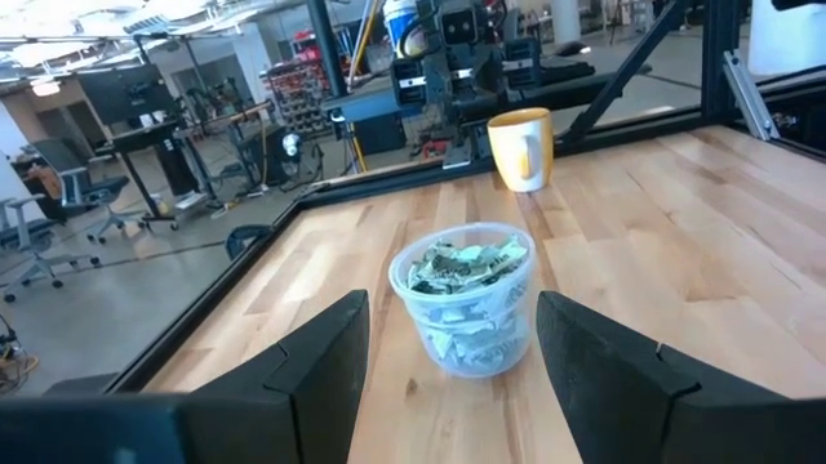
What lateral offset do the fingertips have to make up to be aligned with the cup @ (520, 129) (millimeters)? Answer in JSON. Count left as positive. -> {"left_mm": -103}
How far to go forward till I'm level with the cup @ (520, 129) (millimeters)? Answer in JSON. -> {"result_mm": 376}
